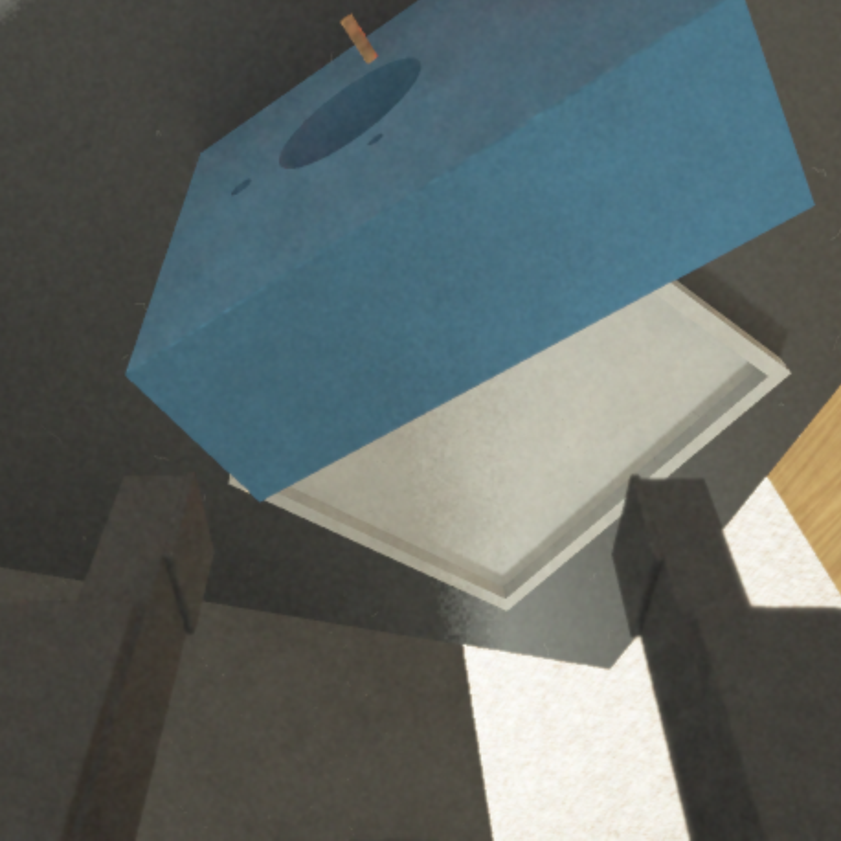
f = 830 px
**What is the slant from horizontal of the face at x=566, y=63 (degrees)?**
90

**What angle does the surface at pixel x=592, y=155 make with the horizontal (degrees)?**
0

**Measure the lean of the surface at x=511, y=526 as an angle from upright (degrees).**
90

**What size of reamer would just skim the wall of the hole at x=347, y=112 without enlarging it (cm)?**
4.9

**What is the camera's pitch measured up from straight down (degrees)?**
39

